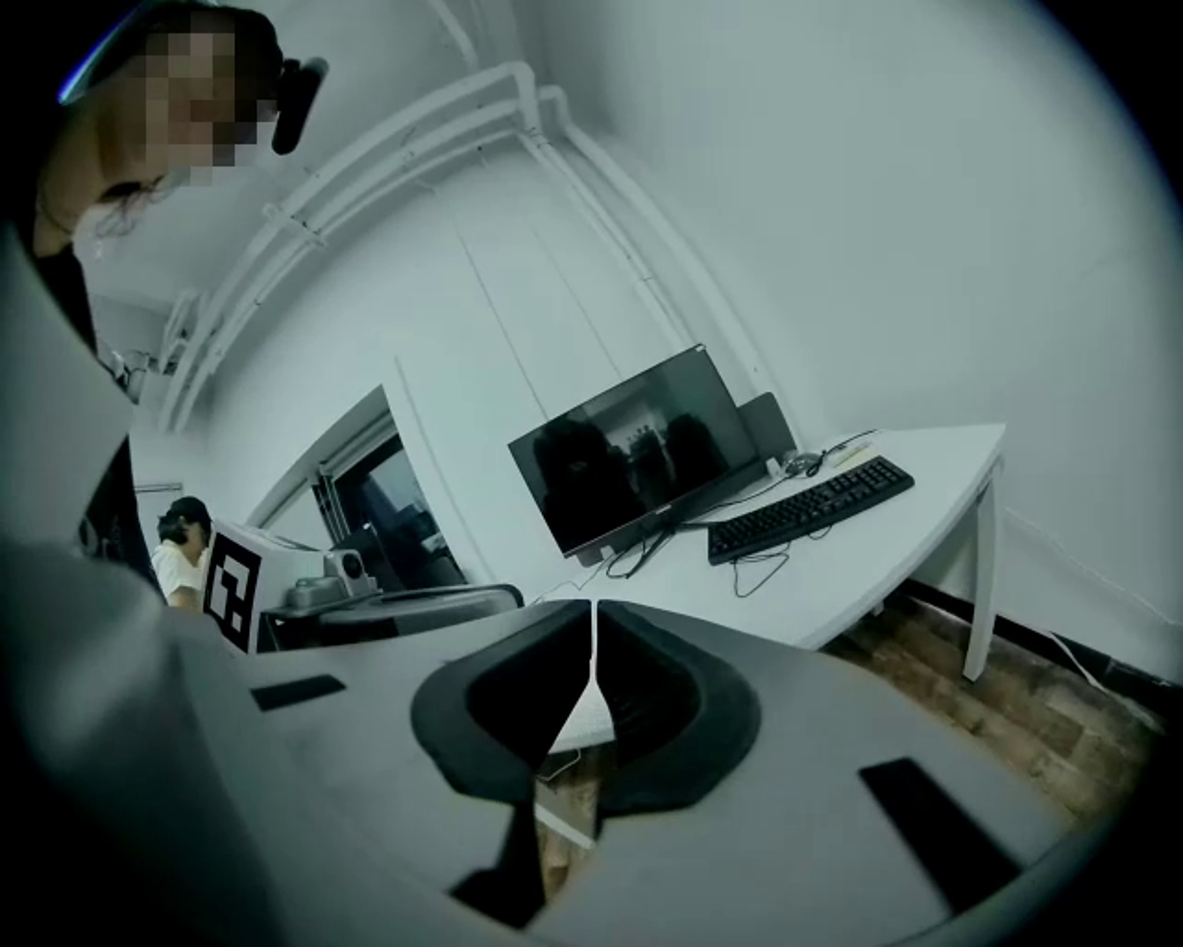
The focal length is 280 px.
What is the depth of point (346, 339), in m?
1.03
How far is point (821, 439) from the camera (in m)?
0.91
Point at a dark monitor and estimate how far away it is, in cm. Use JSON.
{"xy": [647, 452], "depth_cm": 75.3}
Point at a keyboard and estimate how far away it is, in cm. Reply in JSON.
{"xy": [762, 537], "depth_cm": 50.5}
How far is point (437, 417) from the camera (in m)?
1.02
